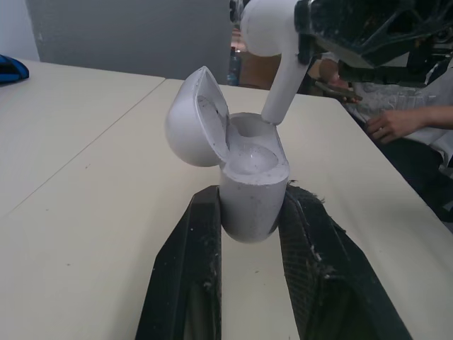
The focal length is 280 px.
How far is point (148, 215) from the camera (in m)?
0.25
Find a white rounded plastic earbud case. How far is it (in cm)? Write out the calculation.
Position in the image: (241, 143)
Opposite edges: (185, 80), (276, 218)
Apparent size = sqrt((276 - 185)^2 + (218 - 80)^2) = 165 px
Physical size: about 5.0 cm
Distance from the camera = focal length * physical size / apparent size = 280 * 5.0 / 165 = 8.5 cm
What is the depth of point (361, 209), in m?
0.30
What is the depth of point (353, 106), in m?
1.02
